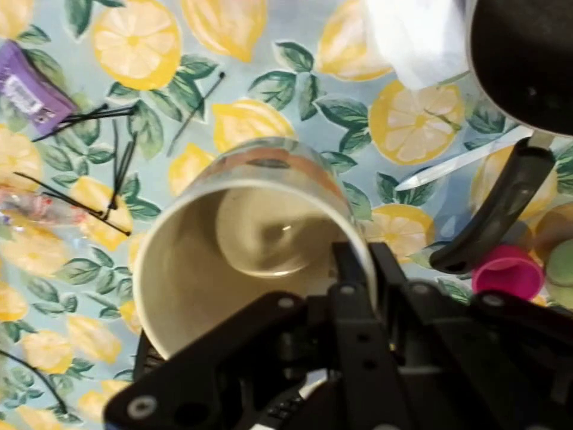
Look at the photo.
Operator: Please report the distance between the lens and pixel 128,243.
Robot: 49.1 centimeters
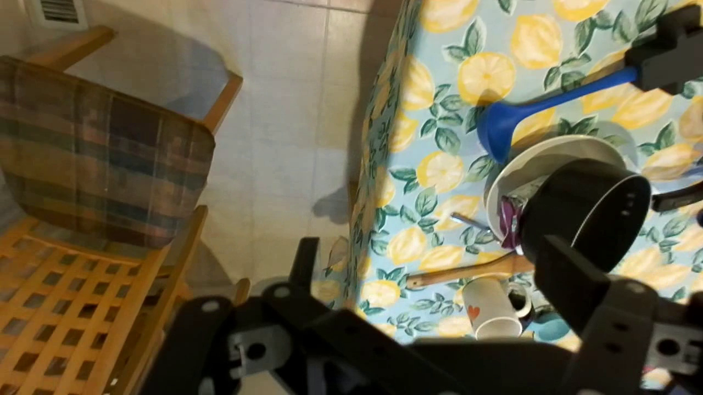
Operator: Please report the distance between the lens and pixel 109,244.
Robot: 109.6 centimeters
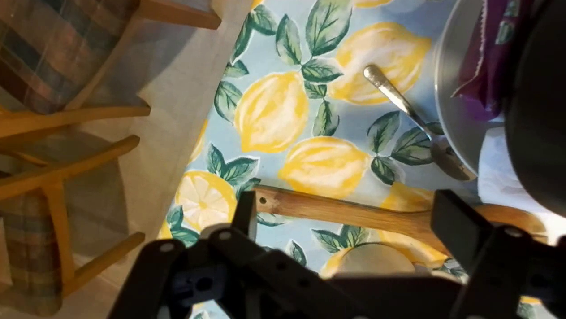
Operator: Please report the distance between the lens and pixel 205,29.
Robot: 110.1 centimeters
